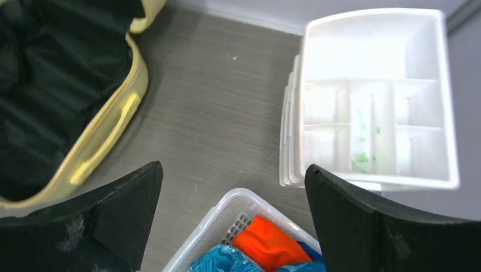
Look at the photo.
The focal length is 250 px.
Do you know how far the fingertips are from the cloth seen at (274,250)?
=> 30.5 cm
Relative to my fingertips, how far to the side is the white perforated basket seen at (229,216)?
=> 1.2 cm left
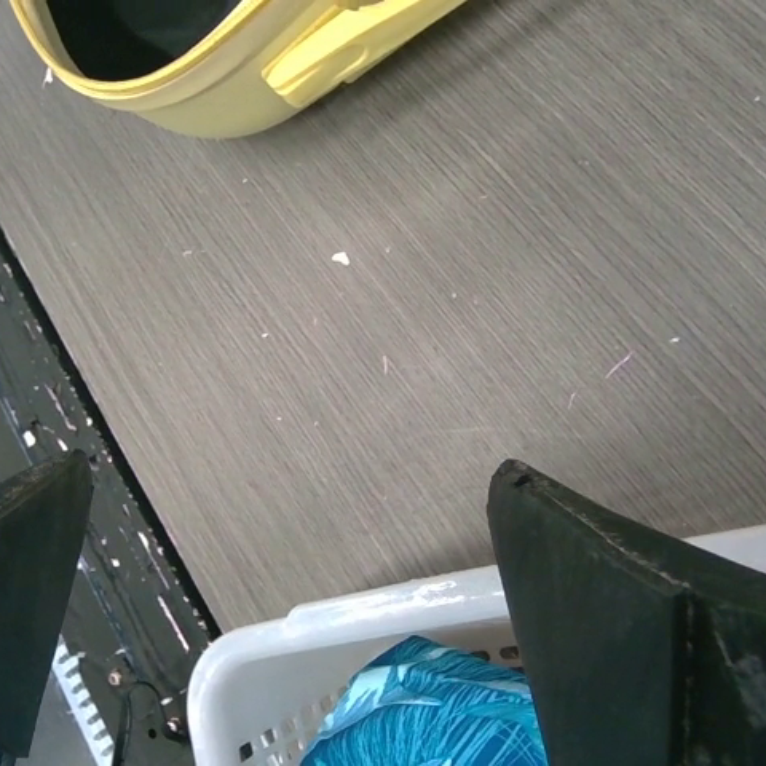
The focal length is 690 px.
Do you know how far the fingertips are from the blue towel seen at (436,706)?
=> 14.4 cm
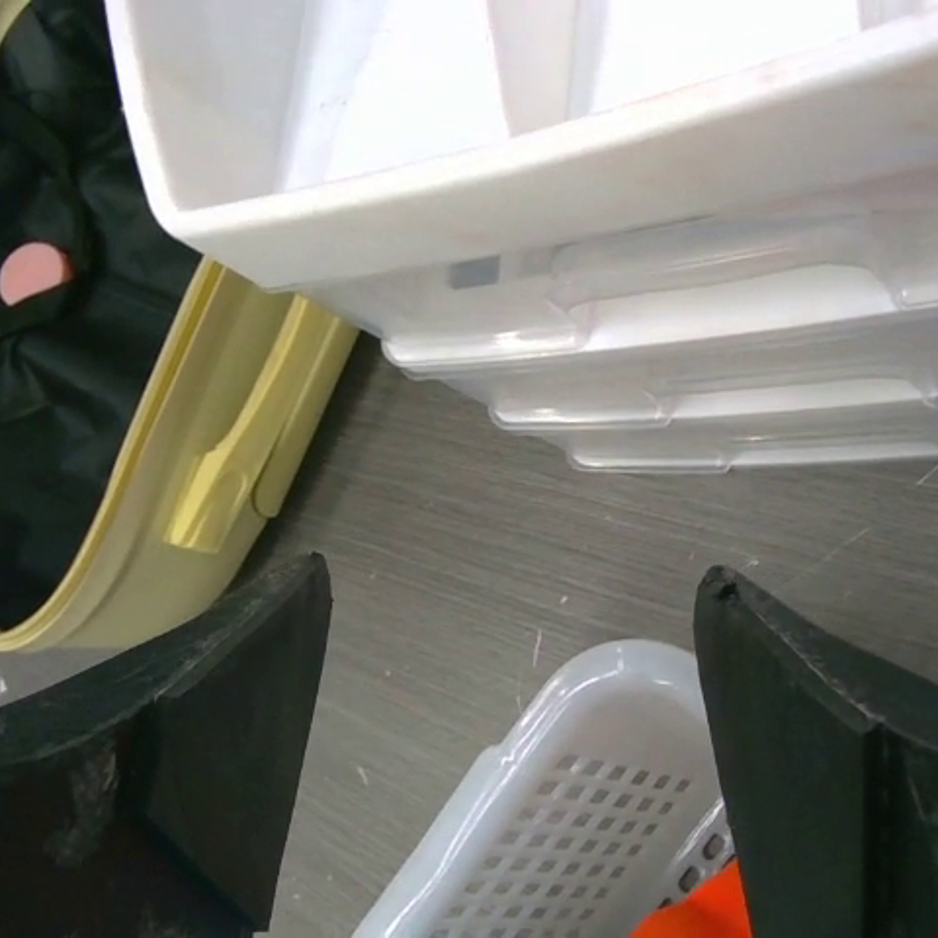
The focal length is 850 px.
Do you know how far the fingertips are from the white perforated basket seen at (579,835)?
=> 17.1 cm
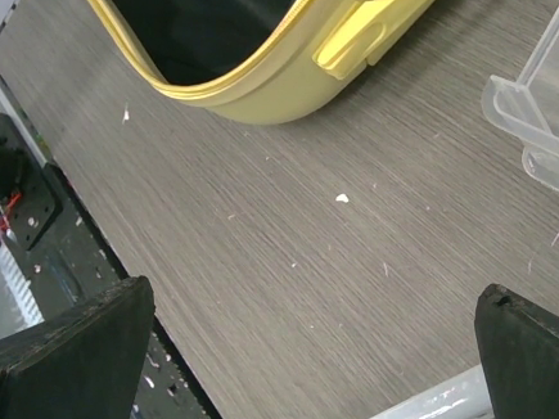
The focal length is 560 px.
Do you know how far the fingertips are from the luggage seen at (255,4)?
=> 39.2 cm
